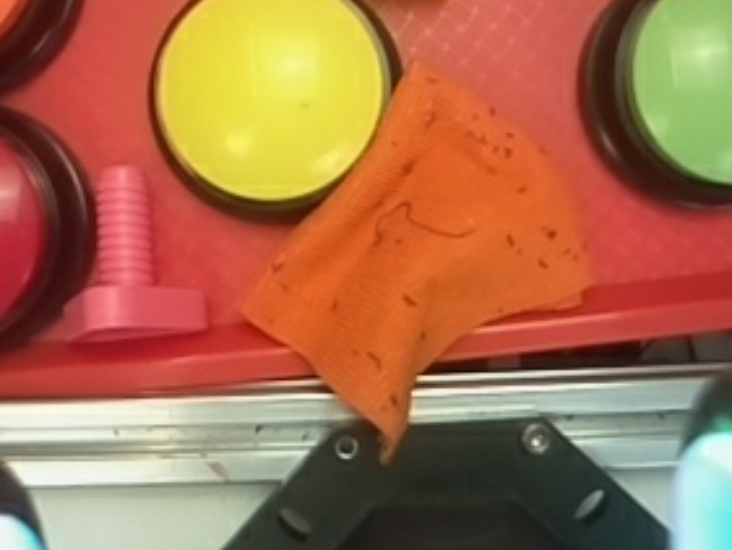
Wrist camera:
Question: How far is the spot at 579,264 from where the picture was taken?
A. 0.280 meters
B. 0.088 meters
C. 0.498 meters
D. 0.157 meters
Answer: A

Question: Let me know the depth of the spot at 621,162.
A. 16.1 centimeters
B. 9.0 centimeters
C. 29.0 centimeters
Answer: C

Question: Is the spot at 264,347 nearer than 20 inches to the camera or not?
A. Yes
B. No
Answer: A

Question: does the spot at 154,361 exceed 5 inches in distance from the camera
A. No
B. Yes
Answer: B

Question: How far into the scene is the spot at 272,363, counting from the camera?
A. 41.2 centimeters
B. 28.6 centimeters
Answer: B

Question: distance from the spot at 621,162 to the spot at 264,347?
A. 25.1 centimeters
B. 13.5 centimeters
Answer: B

